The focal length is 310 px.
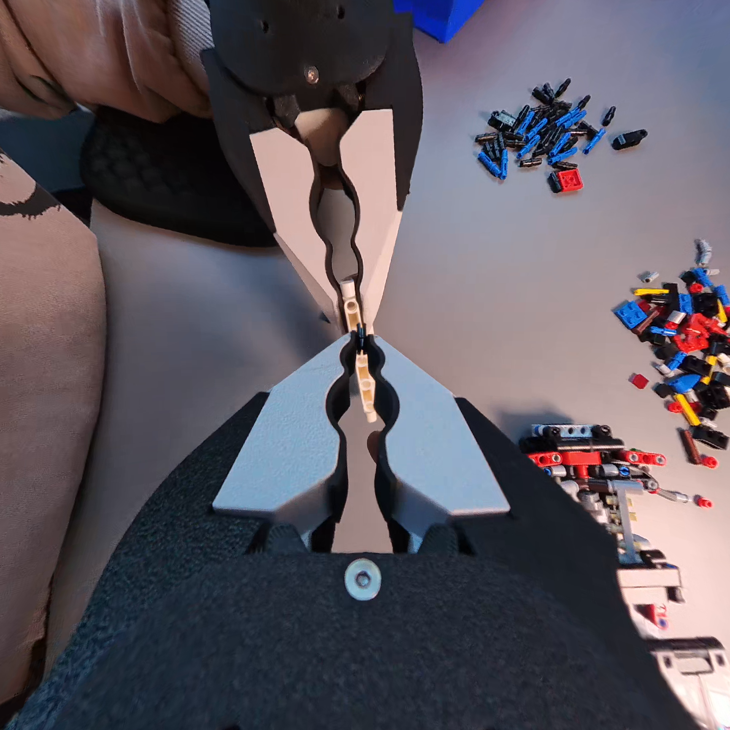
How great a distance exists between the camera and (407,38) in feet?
0.412

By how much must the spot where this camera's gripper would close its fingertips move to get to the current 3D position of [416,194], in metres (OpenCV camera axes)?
(0.042, -0.124, 0.096)

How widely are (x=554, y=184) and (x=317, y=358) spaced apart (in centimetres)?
25.9

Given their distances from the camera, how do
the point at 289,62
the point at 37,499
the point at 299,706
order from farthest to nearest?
the point at 37,499 > the point at 289,62 > the point at 299,706

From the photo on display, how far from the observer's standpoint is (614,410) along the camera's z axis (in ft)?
0.726

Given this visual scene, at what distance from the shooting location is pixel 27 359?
0.182 metres

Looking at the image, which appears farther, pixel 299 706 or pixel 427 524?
pixel 427 524

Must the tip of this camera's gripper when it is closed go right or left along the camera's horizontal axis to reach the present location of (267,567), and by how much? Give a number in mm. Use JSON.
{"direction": "left", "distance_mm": 16}

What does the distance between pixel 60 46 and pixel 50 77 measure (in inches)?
1.20

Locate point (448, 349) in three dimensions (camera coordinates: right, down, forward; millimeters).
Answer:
(62, -11, 229)

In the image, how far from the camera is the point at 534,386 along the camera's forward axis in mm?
224

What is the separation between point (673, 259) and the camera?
240 millimetres

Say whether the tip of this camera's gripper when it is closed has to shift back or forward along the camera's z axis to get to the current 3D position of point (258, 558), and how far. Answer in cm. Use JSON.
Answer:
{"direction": "back", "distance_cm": 10.1}

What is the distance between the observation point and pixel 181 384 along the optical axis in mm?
223

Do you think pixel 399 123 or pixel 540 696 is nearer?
pixel 540 696

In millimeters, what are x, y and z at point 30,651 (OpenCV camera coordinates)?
(-211, 181, 193)

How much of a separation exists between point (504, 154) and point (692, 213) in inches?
6.20

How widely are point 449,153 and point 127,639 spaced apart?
319mm

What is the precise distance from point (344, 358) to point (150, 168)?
238 mm

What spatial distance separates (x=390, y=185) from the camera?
14.3cm

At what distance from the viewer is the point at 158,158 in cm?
23.0

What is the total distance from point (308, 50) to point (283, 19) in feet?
0.043

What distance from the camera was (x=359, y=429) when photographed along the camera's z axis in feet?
0.719

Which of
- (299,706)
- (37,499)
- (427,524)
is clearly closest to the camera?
(299,706)

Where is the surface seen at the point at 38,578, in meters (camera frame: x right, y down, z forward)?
(-0.195, 0.128, 0.183)

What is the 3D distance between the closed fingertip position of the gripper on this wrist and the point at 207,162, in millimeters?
197
